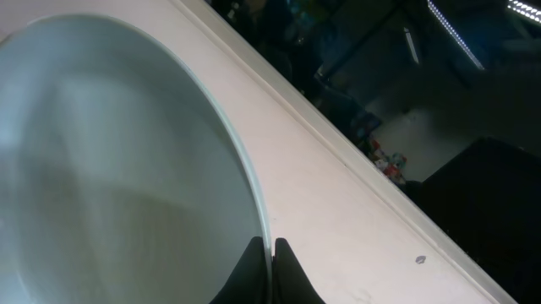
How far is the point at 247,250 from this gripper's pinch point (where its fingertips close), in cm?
1.6

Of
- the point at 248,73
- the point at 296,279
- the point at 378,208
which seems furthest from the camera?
the point at 378,208

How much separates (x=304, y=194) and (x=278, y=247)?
0.41m

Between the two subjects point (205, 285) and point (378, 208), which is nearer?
point (205, 285)

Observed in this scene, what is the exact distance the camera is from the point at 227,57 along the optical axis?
1.373 feet

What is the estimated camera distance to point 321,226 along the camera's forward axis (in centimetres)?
50.1

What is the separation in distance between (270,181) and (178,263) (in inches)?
14.50

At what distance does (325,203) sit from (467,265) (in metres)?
0.30

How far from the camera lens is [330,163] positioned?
1.509 ft

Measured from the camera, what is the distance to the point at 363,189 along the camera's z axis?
0.47 metres

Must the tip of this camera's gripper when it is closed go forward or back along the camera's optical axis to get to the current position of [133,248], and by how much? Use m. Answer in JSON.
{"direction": "forward", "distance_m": 0.024}

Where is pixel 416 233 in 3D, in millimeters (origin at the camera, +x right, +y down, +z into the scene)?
(266, 148, 489)

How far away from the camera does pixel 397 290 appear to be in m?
0.53

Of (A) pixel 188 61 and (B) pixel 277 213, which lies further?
(B) pixel 277 213

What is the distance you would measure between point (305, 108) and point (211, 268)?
14.73 inches

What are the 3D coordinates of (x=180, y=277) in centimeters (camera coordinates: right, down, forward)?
(-3.7, 5.4, 11.6)

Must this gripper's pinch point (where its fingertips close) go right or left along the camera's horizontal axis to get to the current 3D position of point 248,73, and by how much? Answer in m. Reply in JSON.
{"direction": "left", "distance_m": 0.031}

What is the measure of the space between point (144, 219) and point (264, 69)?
357 mm

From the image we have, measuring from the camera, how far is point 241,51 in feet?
1.38

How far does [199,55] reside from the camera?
42.0 cm

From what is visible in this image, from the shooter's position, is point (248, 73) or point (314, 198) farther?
point (314, 198)

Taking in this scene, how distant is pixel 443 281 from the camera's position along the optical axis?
516 mm

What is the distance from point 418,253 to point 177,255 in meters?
0.52

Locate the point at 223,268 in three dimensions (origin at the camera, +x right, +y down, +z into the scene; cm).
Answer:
(-1.8, 4.7, 11.0)

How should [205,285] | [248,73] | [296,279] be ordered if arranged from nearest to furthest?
[296,279], [205,285], [248,73]

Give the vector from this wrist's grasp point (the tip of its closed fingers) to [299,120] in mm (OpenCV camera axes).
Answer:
(51, -84, 347)

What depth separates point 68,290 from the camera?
0.426ft
